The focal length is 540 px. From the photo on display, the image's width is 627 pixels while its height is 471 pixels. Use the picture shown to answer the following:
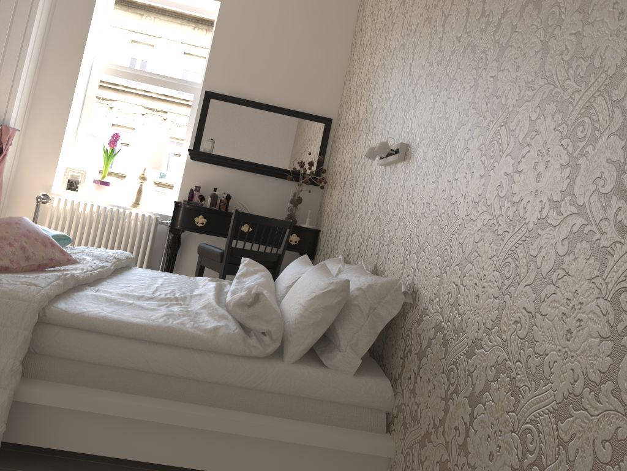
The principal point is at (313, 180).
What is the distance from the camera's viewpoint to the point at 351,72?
4211 mm

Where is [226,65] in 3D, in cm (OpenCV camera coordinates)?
(-71, -94, 440)

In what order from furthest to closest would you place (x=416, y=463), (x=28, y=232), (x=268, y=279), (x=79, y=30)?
1. (x=79, y=30)
2. (x=268, y=279)
3. (x=28, y=232)
4. (x=416, y=463)

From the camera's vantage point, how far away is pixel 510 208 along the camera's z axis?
1.23 meters

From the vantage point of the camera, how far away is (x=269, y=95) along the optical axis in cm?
443

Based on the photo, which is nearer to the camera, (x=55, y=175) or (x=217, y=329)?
(x=217, y=329)

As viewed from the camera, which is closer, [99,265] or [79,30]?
[99,265]

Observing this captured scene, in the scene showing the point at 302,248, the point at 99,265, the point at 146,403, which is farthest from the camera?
the point at 302,248

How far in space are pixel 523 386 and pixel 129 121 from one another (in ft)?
13.5

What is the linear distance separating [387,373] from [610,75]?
4.11 feet

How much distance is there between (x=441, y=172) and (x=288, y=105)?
9.35ft

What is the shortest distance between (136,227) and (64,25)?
170cm

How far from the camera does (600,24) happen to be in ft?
3.37

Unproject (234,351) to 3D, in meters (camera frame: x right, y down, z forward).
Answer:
(-0.24, 0.52, 1.66)

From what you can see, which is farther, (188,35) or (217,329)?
(188,35)

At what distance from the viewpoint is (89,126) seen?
4.49 m

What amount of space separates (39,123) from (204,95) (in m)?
1.29

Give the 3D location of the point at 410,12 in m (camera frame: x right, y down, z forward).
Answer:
(0.47, -0.82, 2.62)

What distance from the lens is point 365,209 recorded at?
2.70m

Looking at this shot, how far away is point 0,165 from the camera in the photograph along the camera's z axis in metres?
3.87

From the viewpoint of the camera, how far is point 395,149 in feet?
7.41

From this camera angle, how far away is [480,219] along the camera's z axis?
54.0 inches

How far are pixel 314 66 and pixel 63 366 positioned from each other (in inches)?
132
